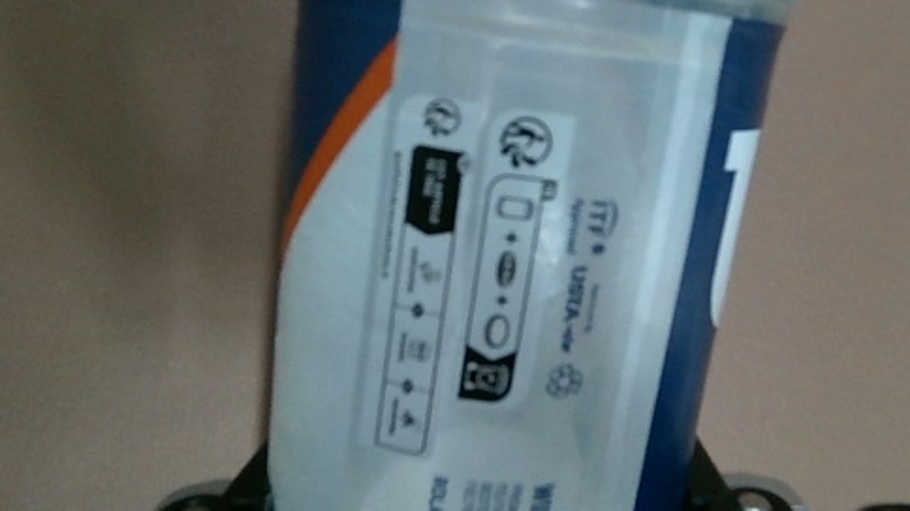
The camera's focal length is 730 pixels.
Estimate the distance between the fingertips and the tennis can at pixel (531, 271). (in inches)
The gap is 3.4 in.
